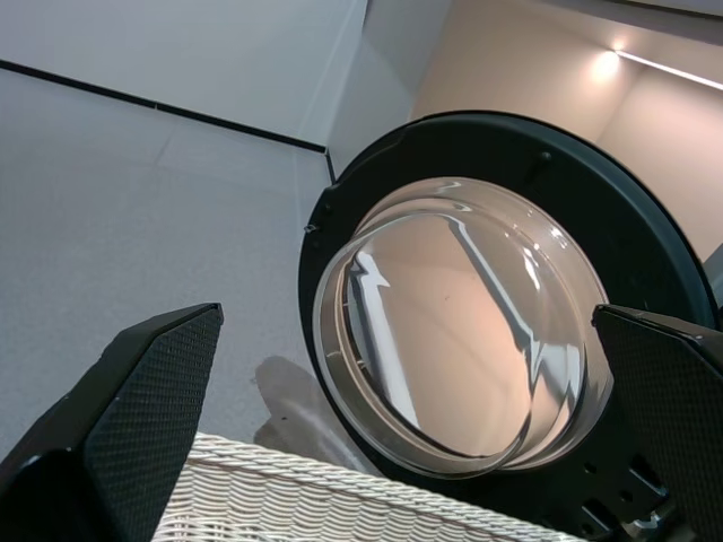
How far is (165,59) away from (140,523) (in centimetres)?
165.3

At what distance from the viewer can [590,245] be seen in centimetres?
32.8

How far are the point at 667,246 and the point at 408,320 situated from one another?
20.9cm

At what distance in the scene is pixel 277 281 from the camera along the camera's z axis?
1.009 m

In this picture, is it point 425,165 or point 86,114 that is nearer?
point 425,165

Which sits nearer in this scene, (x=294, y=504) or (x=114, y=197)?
(x=294, y=504)

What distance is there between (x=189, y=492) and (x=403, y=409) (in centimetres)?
20.9

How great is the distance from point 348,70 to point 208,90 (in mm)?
480

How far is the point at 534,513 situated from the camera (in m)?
0.410

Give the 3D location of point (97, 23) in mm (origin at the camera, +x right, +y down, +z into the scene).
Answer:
(-803, -770, 1336)

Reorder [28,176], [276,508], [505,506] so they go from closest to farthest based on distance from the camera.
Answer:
[276,508], [505,506], [28,176]

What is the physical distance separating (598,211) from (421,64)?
78.3 centimetres

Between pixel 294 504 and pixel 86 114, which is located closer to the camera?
pixel 294 504

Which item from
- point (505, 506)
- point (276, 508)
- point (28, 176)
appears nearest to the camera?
point (276, 508)

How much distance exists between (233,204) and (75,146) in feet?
1.414

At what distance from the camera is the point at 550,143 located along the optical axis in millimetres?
327

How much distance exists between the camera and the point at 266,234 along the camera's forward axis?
113.9 cm

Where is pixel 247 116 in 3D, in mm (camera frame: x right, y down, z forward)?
(-404, -565, 1572)

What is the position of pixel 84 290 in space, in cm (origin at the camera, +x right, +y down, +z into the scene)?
(-49.5, 2.5, 78.7)

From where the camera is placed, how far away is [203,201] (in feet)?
3.790

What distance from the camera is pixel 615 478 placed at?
13.81 inches

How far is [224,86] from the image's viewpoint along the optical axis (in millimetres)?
1499

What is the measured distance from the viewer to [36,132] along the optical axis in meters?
1.136
